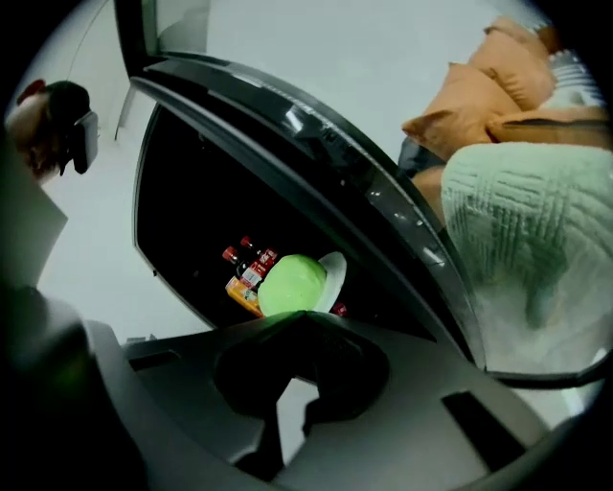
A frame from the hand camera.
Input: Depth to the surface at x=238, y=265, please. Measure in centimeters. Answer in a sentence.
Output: From the lens, the surface at x=238, y=265 is about 27.3 cm away.
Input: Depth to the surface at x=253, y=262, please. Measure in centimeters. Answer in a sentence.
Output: From the lens, the surface at x=253, y=262 is about 27.6 cm away.
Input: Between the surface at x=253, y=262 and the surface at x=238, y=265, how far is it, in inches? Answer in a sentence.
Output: The 3D distance between the surface at x=238, y=265 and the surface at x=253, y=262 comes to 1.3 in.
